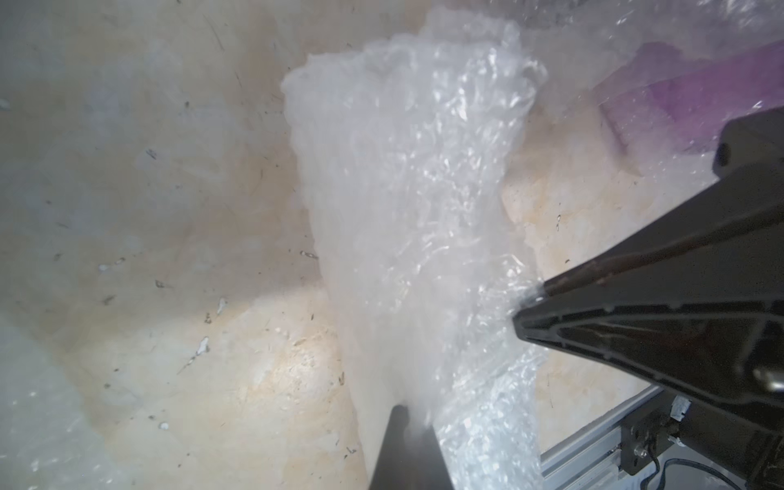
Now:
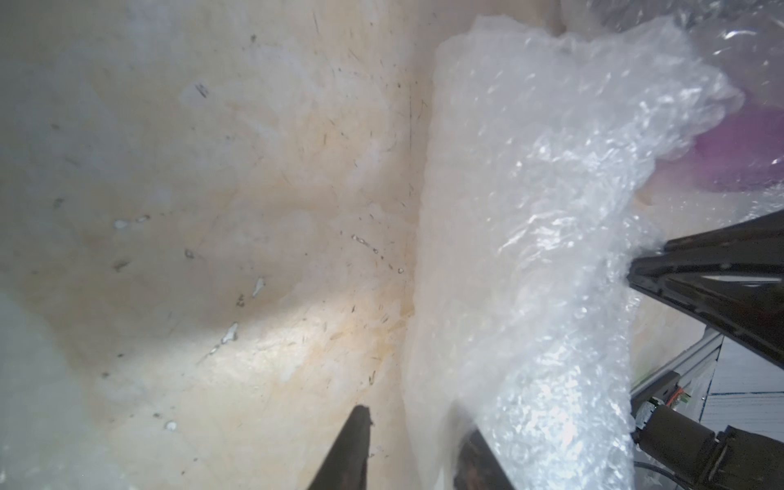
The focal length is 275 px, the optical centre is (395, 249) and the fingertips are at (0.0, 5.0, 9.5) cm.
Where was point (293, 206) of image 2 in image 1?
[241, 233]
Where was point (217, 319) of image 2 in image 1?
[190, 335]
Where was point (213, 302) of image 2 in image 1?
[184, 322]
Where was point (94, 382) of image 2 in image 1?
[99, 392]
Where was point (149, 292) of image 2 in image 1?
[132, 318]
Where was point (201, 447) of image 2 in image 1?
[191, 444]
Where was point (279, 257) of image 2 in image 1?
[236, 278]
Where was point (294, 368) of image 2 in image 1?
[264, 373]
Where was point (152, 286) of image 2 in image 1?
[134, 313]
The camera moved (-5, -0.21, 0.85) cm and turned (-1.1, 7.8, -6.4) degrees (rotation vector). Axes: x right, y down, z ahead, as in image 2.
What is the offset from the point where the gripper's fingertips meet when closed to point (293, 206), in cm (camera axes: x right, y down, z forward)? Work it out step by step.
Match in image 1: (241, 233)
Lens distortion: small
Corrected for the turn = (241, 233) rotated by (1.1, -7.8, 6.4) degrees = (191, 205)
Disparity in x = 191 - 293 = -102 px
Pixels from centre = 191 - 395 = -204 px
Depth = (focal length * move right - pixels from centre * move ahead) / disparity = (275 * (-5) - (-204) * 0.85) / (-102) = (-1375 - (-173.4)) / (-102) = -1201.6 / (-102) = 11.8 cm
Right of the camera = (x - centre x) * depth / focal length = (293 - 395) * 11.8 / 275 = -4.4 cm
Down from the camera = (y - centre y) * depth / focal length = (206 - 249) * 11.8 / 275 = -1.8 cm
Offset = (right, down, depth) - fingertips = (-4.4, -1.8, 11.8) - (0.0, 5.0, 9.5) = (-4.4, -6.8, 2.3) cm
Between the fingers? no
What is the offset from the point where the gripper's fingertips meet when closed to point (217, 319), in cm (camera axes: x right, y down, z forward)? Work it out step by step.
Match in image 1: (190, 335)
Lens distortion: small
Corrected for the turn = (190, 335) rotated by (1.1, -7.8, 6.4) degrees = (117, 311)
Disparity in x = 117 - 217 = -100 px
Pixels from centre = 117 - 395 = -278 px
Depth = (focal length * move right - pixels from centre * move ahead) / disparity = (275 * (-5) - (-278) * 0.85) / (-100) = (-1375 - (-236.3)) / (-100) = -1138.7 / (-100) = 11.4 cm
Right of the camera ≈ -7.4 cm
Down from the camera ≈ 2.7 cm
Offset = (right, down, depth) - fingertips = (-7.4, 2.7, 11.4) - (0.0, 5.0, 9.5) = (-7.4, -2.3, 1.9) cm
Between the fingers? no
